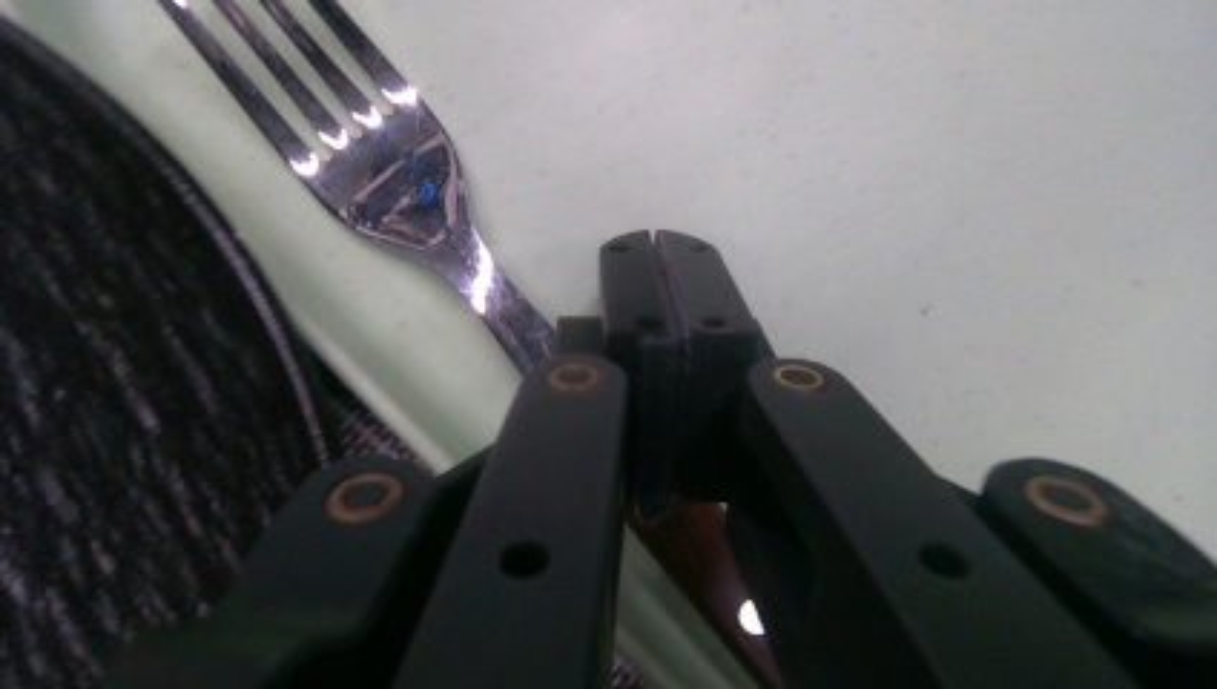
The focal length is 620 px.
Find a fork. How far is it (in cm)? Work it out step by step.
Location: (377, 167)
Edges: (326, 203), (429, 113)
Size in pixels = √((429 − 326)² + (203 − 113)²) = 137 px
Actual size ≈ 2.3 cm
Depth = focal length × actual size ÷ size in pixels = 620 × 2.3 ÷ 137 = 10.4 cm
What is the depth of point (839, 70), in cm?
11.2
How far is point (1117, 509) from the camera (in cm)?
6.1
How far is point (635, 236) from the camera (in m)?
0.108
